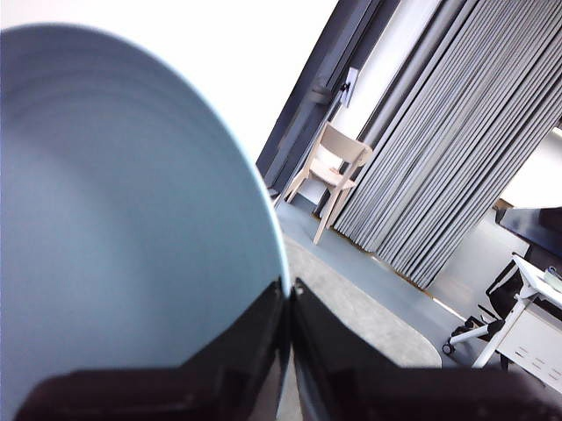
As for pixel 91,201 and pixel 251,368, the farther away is pixel 91,201.
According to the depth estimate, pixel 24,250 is 17.2 cm from the camera.
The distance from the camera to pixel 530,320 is 209.0 cm.
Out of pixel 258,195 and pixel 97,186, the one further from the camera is pixel 97,186.
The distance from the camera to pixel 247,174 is 14.4 cm.
